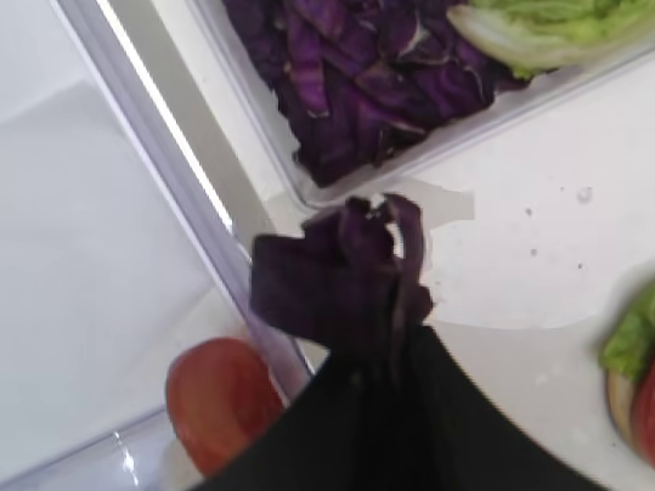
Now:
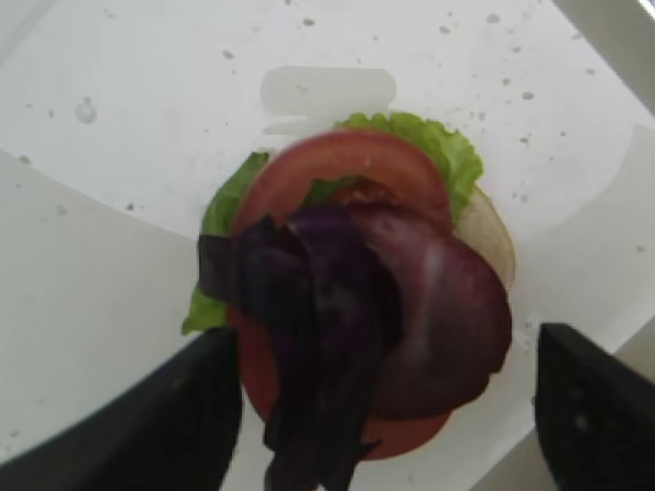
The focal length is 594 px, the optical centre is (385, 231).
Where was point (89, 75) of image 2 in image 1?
[600, 173]
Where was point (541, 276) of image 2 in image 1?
out of view
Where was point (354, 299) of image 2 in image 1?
out of view
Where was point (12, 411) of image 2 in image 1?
hidden
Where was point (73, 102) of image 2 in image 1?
[581, 186]
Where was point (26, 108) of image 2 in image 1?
[550, 179]
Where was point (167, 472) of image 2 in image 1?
on the gripper
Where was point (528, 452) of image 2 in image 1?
on the gripper
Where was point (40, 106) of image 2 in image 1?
[560, 181]
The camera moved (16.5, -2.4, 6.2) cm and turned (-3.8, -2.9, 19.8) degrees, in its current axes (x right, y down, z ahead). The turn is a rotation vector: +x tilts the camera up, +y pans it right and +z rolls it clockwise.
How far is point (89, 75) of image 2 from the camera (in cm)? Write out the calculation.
In image 1: (600, 173)
Lens distortion: small
With the camera's turn undone = (600, 173) rotated by (3.8, 2.9, -19.8) degrees = (597, 55)
Parallax in x = 597 − 89 = 508 px
Pixels from centre = 597 − 385 = 212 px
Depth = (focal length × move right − pixels from centre × move ahead) ÷ parallax = (594 × 16.5 − 212 × 6.2) ÷ 508 = (9801 − 1314.4) ÷ 508 = 8486.6 ÷ 508 = 16.7 cm
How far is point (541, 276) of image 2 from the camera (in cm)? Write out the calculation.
In image 1: out of view, so can't triangulate
Estimated depth ≈ 19.3 cm
